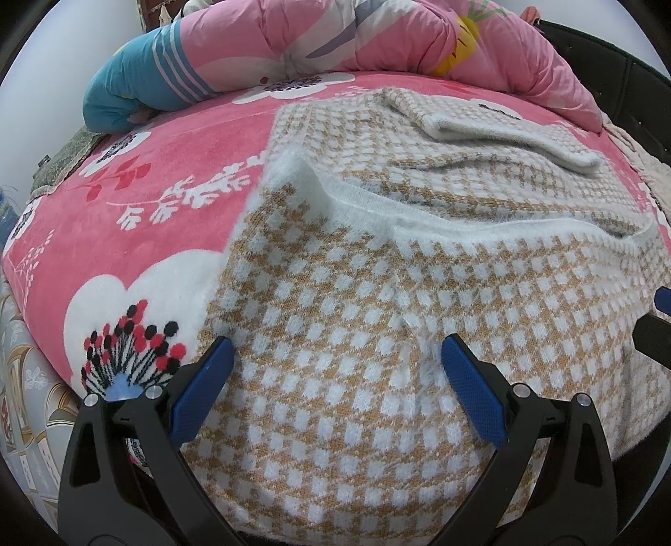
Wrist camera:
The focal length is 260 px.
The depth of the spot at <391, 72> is 44.7 centimetres.
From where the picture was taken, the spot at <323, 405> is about 9.4 centimetres away.
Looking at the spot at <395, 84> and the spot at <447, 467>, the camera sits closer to the spot at <447, 467>.
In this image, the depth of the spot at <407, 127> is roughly 19.5 centimetres.
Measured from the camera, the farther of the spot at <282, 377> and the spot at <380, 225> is the spot at <380, 225>.
